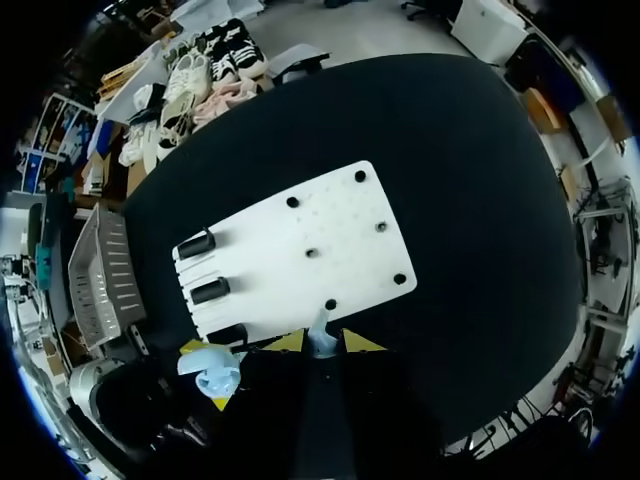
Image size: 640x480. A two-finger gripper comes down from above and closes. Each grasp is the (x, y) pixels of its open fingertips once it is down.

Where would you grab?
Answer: [[208, 274], [220, 306]]

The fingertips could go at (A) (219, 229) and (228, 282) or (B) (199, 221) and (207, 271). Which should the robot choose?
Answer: B

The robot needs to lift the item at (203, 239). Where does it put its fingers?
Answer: [[198, 231], [206, 262]]

